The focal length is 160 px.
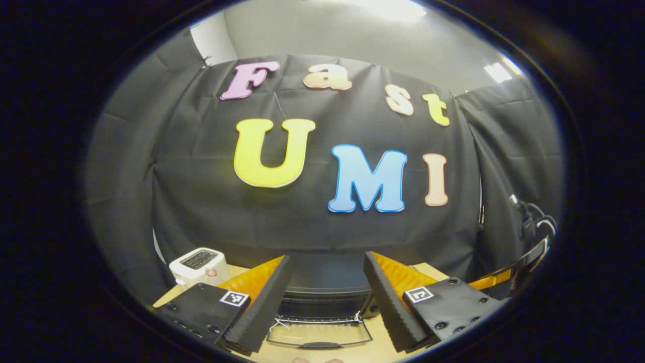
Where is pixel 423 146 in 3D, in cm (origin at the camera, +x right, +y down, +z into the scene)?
(52.0, -23.0, 69.4)

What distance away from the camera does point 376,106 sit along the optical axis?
26.37 inches

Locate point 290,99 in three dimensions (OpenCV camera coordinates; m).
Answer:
(-0.151, -0.463, 0.653)

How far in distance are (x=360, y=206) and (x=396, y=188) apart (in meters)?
0.20

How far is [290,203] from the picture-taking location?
623 mm

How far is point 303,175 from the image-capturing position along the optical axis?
0.63 m

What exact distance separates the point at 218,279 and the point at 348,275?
1.452 feet

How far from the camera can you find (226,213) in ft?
1.93

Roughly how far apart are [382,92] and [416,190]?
1.963 feet

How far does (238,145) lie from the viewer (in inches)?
24.01

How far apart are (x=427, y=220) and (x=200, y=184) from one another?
3.591 feet

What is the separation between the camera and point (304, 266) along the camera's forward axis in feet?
1.37

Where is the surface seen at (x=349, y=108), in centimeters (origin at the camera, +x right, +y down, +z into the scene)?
(12.5, -40.4, 66.0)

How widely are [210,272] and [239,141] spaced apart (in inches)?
23.44

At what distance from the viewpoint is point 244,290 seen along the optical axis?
0.242 ft

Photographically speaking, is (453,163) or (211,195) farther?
(453,163)

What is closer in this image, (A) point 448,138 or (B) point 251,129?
(B) point 251,129

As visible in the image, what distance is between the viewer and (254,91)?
640 mm

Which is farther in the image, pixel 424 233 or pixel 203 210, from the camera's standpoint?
pixel 424 233

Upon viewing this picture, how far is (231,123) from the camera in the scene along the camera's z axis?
614 mm

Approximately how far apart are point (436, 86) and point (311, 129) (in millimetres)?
1035
